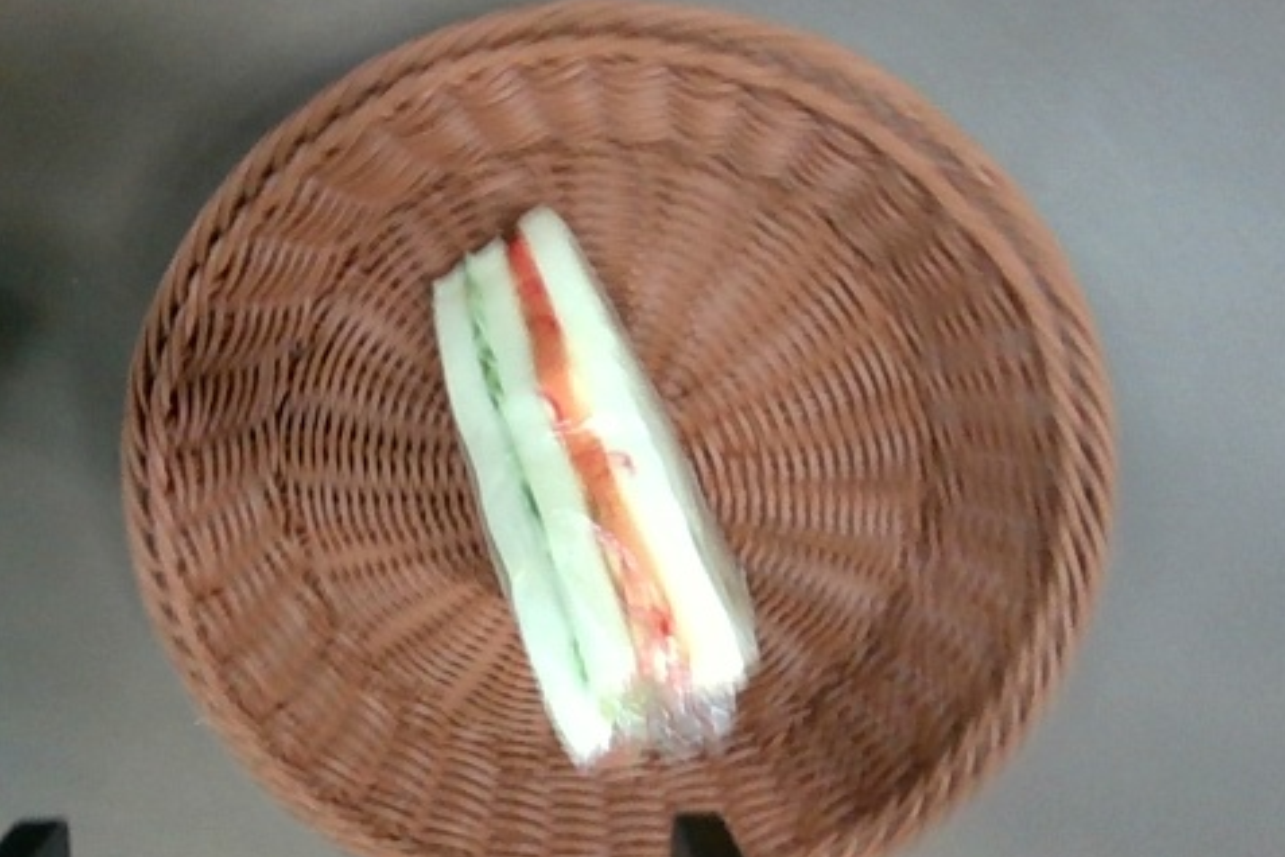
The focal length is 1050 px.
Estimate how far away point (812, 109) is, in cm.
27.8
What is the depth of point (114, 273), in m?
0.364
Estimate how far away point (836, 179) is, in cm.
30.5
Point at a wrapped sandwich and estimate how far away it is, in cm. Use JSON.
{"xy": [588, 516], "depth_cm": 26.6}
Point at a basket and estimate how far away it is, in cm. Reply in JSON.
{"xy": [321, 537], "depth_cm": 37.2}
